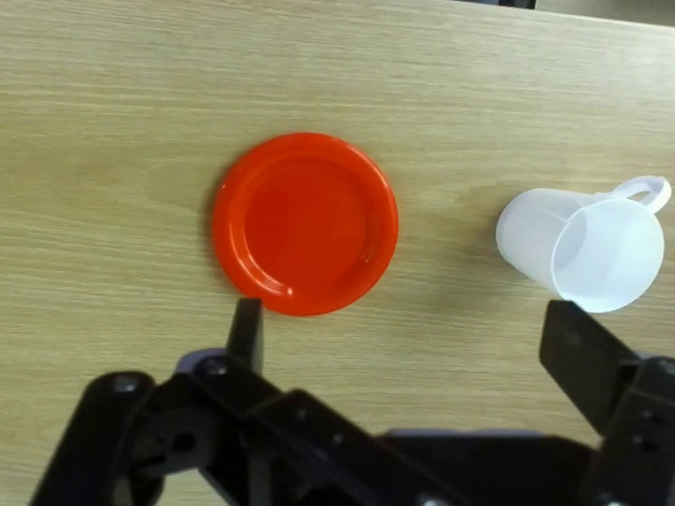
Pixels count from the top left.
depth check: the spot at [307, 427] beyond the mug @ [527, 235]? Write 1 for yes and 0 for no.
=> 0
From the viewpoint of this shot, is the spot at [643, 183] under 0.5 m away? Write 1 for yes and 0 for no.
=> 1
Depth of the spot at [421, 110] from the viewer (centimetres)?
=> 38.0 cm from the camera.
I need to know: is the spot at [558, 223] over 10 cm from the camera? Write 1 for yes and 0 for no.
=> 1
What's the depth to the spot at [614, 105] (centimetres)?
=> 39.9 cm.
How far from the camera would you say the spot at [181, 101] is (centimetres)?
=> The depth is 35.2 cm.
